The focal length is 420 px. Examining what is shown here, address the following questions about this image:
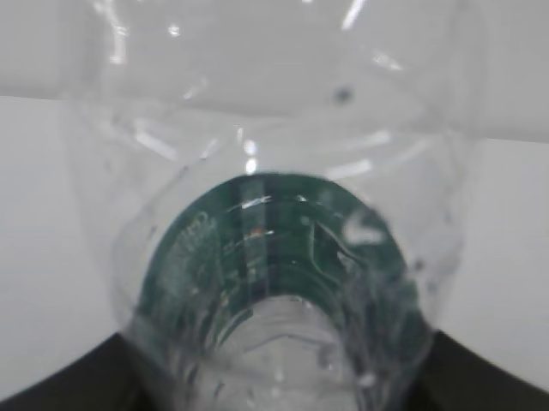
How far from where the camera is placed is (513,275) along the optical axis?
22.0 centimetres

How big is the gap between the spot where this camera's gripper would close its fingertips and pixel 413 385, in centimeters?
5.9

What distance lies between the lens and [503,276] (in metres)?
0.22

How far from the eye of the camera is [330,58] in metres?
0.37

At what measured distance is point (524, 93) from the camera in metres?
0.35

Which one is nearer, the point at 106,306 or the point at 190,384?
the point at 190,384

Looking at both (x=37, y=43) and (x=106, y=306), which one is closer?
(x=106, y=306)

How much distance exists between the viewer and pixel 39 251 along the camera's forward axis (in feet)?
0.73

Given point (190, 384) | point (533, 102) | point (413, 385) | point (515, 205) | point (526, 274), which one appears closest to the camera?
point (413, 385)

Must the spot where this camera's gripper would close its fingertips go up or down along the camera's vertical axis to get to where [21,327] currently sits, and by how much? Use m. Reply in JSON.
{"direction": "down", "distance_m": 0.034}

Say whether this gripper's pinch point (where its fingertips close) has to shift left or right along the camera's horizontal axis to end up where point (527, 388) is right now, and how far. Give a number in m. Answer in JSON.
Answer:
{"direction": "right", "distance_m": 0.039}

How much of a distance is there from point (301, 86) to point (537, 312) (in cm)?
25.8

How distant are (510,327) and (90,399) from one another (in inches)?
7.48

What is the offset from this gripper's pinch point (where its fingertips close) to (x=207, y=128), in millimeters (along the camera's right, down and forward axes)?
(-61, -81, 254)

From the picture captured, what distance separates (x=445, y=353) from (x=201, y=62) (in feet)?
1.15

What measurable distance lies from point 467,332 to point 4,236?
9.44 inches

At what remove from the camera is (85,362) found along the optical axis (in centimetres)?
7.2

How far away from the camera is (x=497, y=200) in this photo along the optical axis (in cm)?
27.4

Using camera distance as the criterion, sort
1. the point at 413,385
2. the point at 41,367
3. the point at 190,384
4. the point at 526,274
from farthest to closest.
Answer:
the point at 526,274 → the point at 41,367 → the point at 190,384 → the point at 413,385

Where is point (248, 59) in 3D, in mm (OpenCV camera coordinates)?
(-25, -116, 373)

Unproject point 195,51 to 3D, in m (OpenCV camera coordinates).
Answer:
(-0.072, -0.122, 0.374)

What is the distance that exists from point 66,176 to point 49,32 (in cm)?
15.9

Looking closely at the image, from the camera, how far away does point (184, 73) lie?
1.273 feet

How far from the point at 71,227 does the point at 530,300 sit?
243 mm

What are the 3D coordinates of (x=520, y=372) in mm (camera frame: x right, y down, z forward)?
(100, 75, 174)

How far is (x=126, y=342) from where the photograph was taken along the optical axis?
0.262 feet
